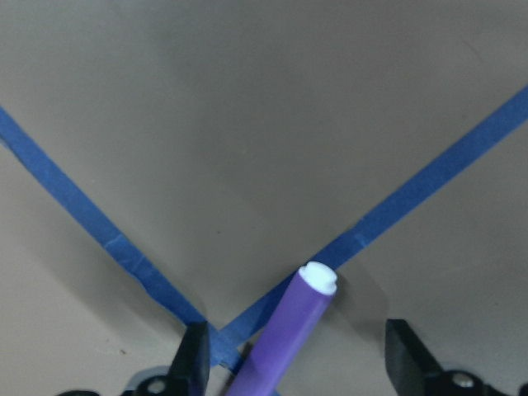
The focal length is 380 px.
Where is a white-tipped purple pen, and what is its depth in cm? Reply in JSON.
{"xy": [312, 288], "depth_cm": 13.4}
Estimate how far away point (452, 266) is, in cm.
14.5
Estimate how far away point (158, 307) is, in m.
0.151
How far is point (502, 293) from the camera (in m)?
0.147
